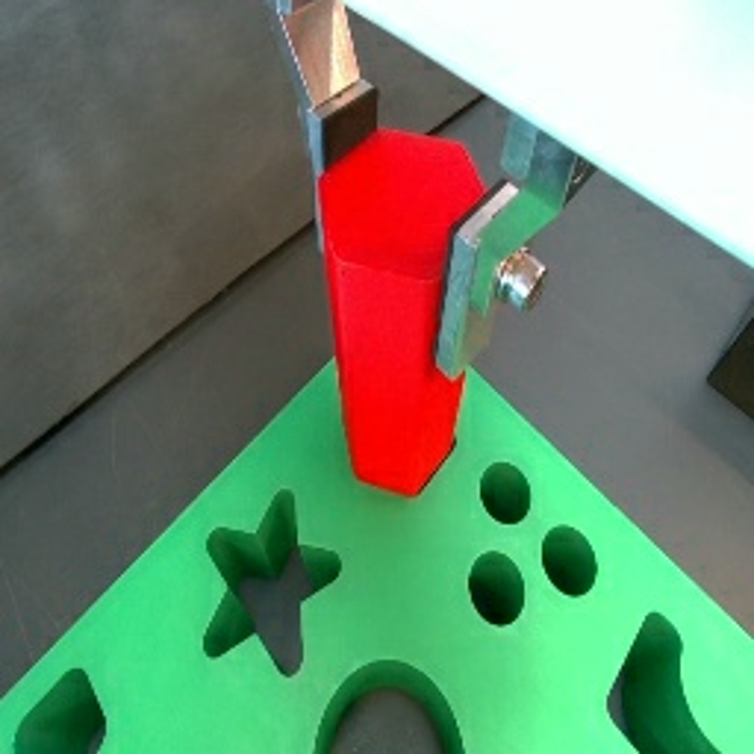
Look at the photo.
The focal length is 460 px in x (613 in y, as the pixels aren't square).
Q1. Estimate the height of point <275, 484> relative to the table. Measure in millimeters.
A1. Its height is 49 mm.

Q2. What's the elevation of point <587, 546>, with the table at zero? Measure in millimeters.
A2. It's 46 mm up.

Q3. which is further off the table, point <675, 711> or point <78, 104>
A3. It's point <78, 104>.

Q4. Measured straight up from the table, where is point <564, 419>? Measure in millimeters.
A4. Its height is 0 mm.

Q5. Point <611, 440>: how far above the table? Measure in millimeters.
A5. It's 0 mm up.

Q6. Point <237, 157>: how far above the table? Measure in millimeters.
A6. Its height is 46 mm.

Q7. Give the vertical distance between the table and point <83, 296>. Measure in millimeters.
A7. Its height is 35 mm.

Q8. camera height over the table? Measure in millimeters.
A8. It's 232 mm up.

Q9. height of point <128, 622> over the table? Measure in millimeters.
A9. Its height is 48 mm.

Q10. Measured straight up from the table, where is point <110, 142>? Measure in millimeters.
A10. Its height is 76 mm.

